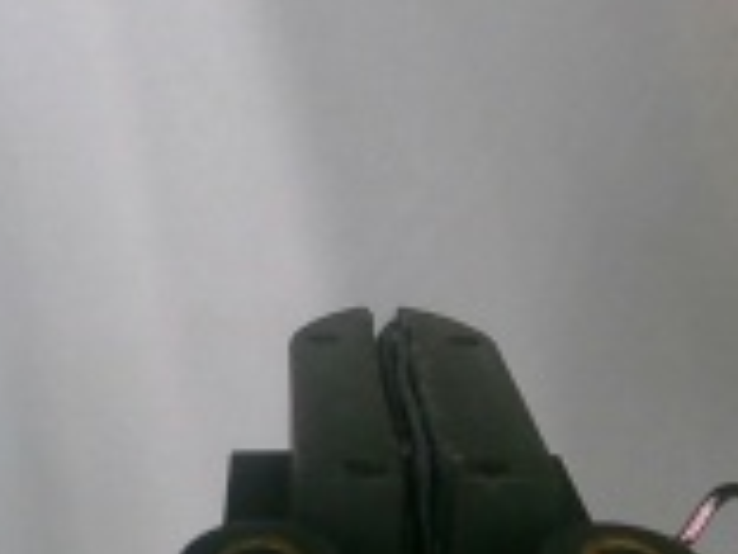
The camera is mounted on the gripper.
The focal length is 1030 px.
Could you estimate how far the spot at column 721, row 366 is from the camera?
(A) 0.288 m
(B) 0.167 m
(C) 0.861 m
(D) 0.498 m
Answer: (A) 0.288 m
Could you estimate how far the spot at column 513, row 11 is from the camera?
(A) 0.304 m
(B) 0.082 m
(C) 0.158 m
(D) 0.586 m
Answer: (A) 0.304 m
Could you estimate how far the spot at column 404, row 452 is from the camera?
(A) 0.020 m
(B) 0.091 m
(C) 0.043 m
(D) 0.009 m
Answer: (B) 0.091 m
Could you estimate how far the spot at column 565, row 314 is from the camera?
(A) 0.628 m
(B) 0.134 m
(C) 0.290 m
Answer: (C) 0.290 m
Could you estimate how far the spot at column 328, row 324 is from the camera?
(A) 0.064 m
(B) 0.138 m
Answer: (B) 0.138 m
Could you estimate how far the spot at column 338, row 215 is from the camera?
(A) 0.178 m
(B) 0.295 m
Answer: (B) 0.295 m
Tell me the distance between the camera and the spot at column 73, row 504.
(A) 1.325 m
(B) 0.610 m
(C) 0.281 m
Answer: (C) 0.281 m
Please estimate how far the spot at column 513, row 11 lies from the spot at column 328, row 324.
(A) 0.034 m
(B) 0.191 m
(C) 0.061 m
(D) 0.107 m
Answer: (B) 0.191 m
